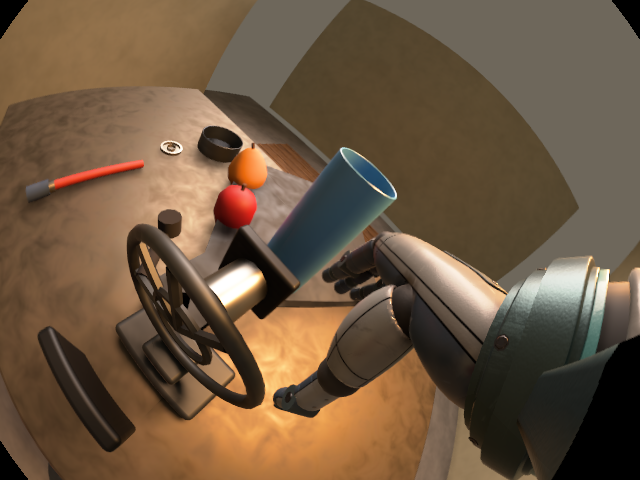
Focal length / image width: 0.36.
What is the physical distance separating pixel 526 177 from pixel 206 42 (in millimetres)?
4836

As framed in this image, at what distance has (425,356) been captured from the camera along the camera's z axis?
58mm

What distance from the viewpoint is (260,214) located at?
21.78 inches

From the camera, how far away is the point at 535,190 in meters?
2.374

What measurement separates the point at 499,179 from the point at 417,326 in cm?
388.3

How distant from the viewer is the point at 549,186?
2.212 meters

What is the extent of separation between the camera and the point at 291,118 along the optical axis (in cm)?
388.7

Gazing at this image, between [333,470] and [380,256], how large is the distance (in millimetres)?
453

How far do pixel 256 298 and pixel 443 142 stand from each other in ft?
11.963

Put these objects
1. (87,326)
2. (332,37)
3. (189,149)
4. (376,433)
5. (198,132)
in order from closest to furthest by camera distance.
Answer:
(87,326)
(376,433)
(189,149)
(198,132)
(332,37)

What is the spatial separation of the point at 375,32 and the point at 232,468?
4.642 meters

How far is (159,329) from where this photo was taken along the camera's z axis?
0.233 metres

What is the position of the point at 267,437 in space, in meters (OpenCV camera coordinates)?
(-0.087, 0.326, 0.269)

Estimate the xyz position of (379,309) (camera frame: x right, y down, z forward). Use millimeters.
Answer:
(22, 25, 78)

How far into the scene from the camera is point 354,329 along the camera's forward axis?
81mm

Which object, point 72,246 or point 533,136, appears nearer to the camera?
point 72,246

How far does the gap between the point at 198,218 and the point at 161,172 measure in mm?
183

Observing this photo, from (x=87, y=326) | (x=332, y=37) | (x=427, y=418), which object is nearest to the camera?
(x=87, y=326)

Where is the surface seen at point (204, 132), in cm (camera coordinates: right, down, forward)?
(-39.0, -36.3, 64.2)

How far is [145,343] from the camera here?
0.738ft

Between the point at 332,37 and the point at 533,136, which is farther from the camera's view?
the point at 332,37

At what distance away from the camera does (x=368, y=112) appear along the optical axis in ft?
10.683

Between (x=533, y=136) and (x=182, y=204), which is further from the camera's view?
(x=533, y=136)
